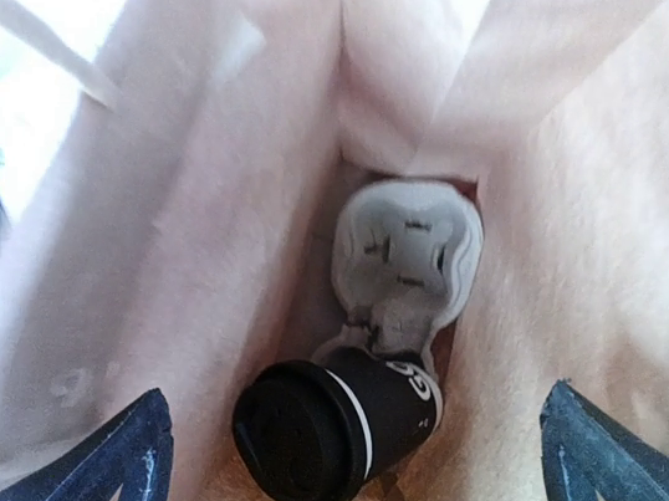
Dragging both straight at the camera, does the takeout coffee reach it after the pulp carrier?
No.
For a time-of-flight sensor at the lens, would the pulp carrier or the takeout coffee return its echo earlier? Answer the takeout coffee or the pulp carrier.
The takeout coffee.
